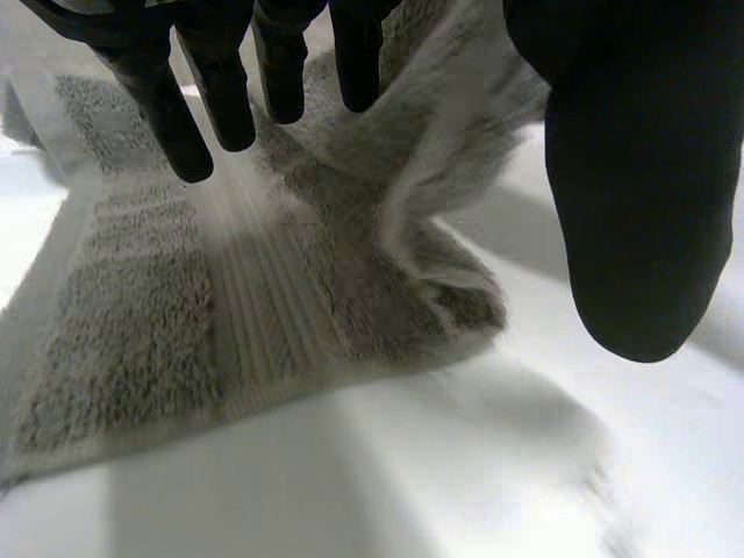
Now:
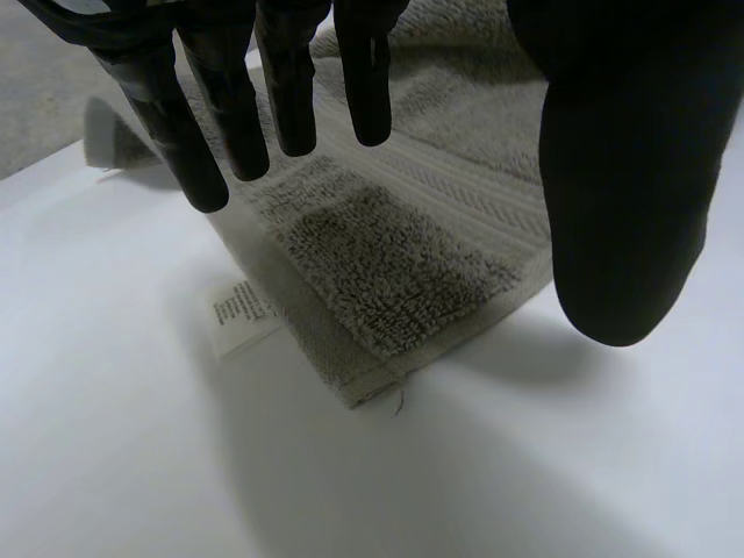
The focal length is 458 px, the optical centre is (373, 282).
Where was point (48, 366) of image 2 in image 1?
out of view
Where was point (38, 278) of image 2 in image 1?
out of view
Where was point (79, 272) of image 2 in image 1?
out of view
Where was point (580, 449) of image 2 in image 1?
out of view
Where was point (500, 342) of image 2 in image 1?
[187, 465]
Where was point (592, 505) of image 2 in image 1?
out of view
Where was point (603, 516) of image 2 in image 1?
out of view
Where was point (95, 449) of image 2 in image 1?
out of view
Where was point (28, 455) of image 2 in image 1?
out of view
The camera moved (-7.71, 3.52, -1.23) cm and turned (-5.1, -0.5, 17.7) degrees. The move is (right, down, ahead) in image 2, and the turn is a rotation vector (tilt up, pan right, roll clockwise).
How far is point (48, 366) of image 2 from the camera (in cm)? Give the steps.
In image 1: out of view, so can't triangulate
Depth by eye ≈ 19.6 cm
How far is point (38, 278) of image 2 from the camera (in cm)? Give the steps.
In image 1: out of view, so can't triangulate
Depth by eye ≈ 26.6 cm
